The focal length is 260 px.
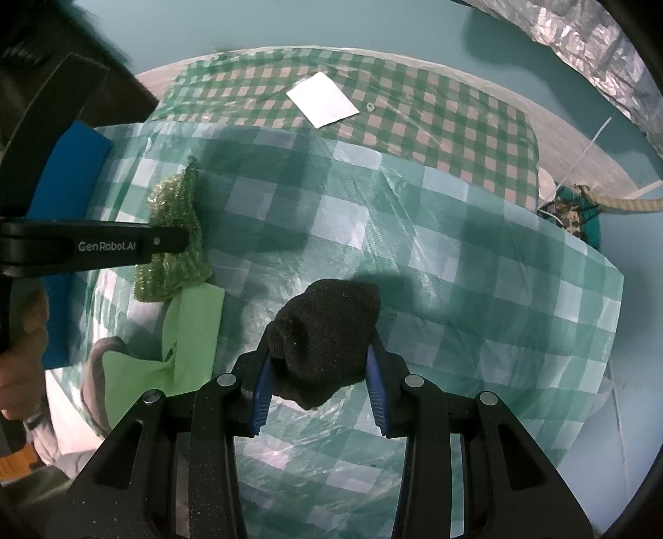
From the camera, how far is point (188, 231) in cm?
16.7

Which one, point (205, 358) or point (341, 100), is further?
point (341, 100)

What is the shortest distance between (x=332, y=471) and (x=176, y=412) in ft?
0.475

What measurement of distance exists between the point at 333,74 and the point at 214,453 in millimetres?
740

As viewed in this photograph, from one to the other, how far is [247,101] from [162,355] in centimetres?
68.9

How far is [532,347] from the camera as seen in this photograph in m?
0.138

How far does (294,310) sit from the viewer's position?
11.1cm

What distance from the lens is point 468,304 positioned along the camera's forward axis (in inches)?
5.94

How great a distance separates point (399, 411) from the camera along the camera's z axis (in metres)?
0.069

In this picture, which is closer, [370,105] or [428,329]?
[428,329]

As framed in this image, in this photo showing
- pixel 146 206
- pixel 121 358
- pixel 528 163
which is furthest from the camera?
pixel 528 163

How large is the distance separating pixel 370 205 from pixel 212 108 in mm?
707

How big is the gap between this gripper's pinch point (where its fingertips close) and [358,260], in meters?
0.059

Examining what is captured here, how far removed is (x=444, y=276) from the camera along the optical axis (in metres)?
0.156

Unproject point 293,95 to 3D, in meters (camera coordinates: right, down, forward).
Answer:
(-0.072, -0.455, 0.558)

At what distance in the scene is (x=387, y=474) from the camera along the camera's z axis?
141 millimetres

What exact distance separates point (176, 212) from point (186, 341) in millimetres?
94

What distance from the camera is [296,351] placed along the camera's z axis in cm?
10.0

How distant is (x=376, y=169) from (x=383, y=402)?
0.493 ft

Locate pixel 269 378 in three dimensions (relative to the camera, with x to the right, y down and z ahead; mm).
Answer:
(-20, 42, 90)

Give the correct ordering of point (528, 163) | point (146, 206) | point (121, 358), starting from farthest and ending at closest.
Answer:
point (528, 163), point (146, 206), point (121, 358)

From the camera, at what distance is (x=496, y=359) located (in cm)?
14.2

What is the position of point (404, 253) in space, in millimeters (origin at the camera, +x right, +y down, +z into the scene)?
(55, -10, 161)

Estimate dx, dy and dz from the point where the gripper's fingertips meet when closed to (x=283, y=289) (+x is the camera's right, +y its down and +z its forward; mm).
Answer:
(-26, -23, 39)

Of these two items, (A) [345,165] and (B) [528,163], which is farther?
(B) [528,163]

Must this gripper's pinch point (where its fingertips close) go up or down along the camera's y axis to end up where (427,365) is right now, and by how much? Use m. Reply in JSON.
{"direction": "down", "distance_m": 0.028}

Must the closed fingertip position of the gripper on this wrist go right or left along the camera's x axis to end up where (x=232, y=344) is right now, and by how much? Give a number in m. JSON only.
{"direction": "left", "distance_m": 0.064}
